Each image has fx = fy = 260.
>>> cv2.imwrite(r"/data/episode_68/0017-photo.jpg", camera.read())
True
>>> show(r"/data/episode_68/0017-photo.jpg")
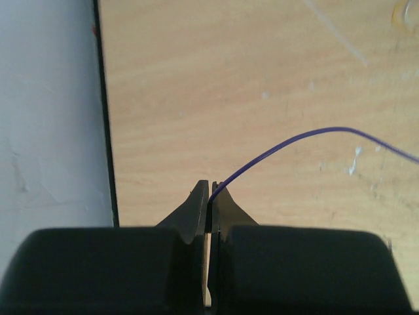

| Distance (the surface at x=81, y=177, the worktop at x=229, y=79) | 31.6 cm |
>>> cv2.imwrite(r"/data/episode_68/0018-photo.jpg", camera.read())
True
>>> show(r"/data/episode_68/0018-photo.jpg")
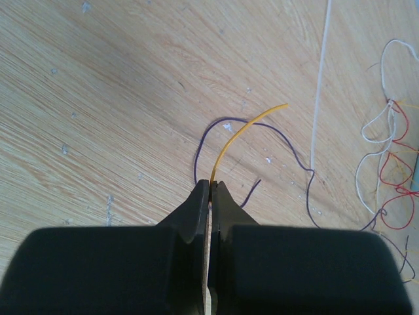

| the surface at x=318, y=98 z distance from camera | 31.4 cm |
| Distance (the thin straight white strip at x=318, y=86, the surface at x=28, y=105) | 29.6 cm |
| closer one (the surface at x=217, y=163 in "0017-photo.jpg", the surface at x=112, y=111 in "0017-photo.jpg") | the surface at x=217, y=163 in "0017-photo.jpg" |
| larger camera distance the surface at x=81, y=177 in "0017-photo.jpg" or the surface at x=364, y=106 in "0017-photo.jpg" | the surface at x=81, y=177 in "0017-photo.jpg" |
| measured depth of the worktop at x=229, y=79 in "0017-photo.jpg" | 41.1 cm |
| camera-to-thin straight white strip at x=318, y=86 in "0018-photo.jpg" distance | 31.3 cm |
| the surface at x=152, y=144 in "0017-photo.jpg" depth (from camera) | 44.9 cm |
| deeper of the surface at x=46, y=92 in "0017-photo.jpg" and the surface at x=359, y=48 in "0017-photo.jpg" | the surface at x=46, y=92 in "0017-photo.jpg" |
